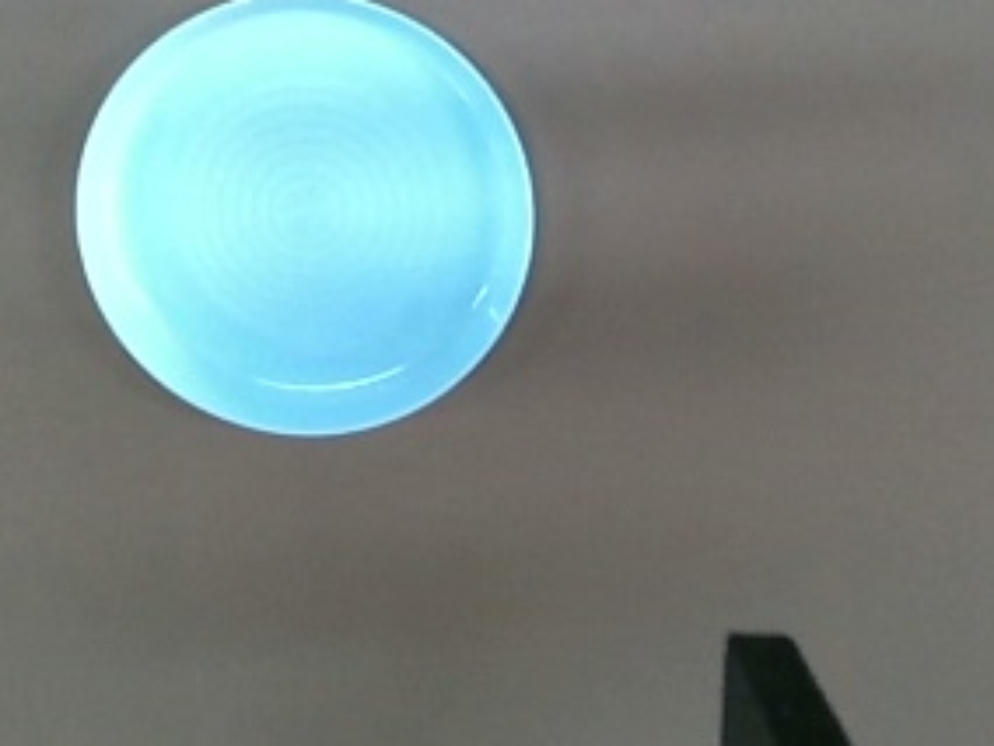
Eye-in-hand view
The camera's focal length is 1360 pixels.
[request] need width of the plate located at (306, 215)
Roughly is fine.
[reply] ~0.19 metres
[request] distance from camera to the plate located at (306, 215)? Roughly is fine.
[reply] ~0.56 metres
